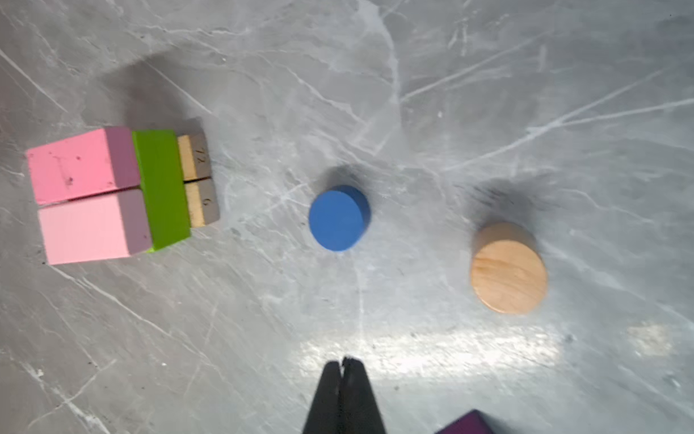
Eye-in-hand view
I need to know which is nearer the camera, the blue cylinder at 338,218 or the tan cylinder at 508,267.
tan cylinder
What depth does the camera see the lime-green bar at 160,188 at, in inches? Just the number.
8.2
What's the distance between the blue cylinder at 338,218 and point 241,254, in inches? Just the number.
3.0
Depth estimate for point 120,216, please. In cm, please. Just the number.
18.4
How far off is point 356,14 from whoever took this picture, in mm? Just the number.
184
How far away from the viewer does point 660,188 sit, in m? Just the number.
0.161
